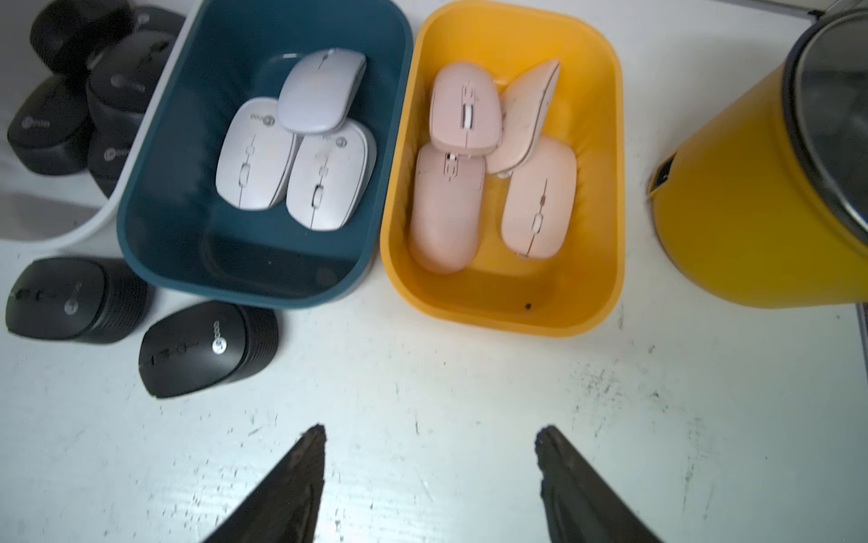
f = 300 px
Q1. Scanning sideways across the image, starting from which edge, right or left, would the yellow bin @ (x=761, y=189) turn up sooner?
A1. right

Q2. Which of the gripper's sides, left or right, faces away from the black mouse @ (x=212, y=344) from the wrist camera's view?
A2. right

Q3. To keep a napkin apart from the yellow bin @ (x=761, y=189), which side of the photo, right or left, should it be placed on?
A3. left

